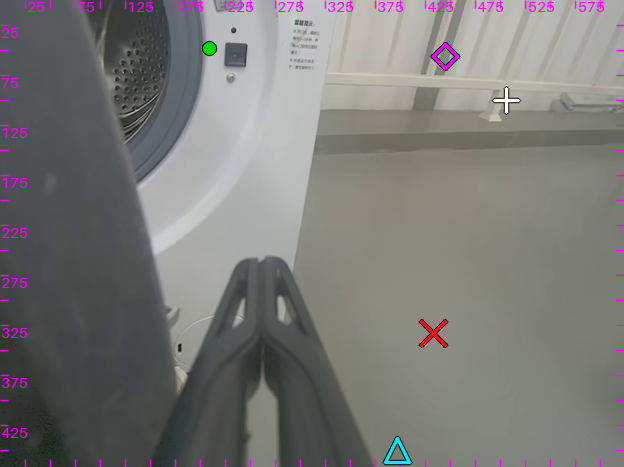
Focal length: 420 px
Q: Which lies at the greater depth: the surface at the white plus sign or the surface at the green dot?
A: I think the surface at the white plus sign.
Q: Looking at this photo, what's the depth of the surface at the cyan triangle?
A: I'd say 0.60 m.
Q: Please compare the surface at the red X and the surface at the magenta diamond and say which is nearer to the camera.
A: It looks like the surface at the red X is nearer.
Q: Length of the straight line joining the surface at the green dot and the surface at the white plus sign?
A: About 1.57 m apart.
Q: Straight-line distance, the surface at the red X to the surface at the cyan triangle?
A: It comes to 0.24 m.
